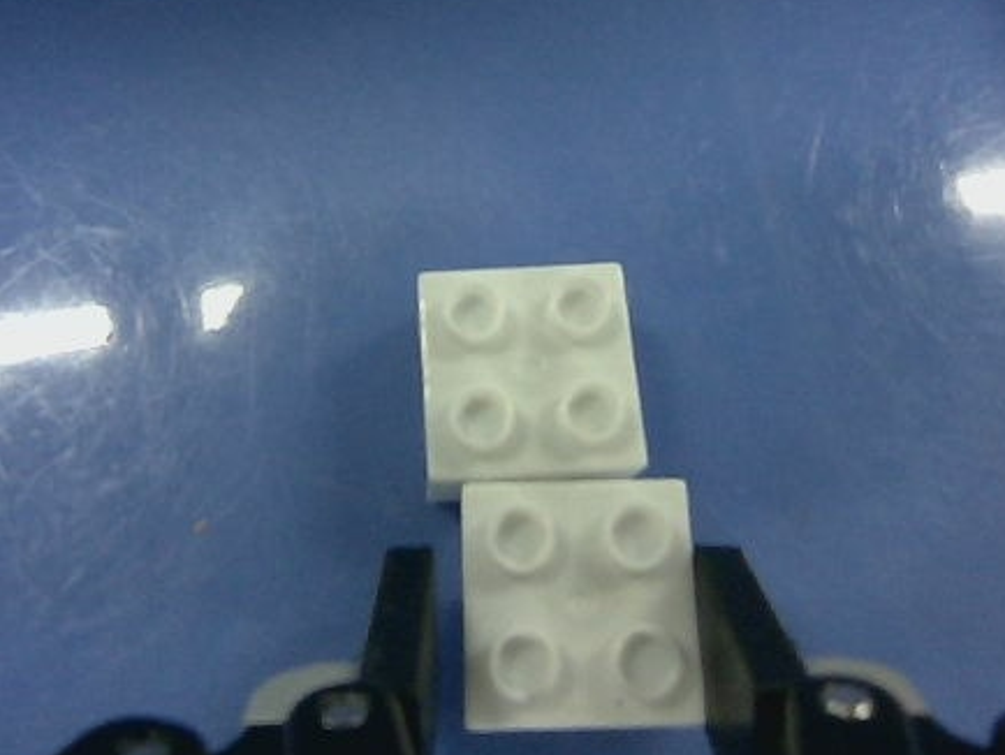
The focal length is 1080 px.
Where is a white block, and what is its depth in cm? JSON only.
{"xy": [580, 594], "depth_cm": 14.8}
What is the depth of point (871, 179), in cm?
20.0
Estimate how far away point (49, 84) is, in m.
0.200
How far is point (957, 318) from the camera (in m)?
0.190
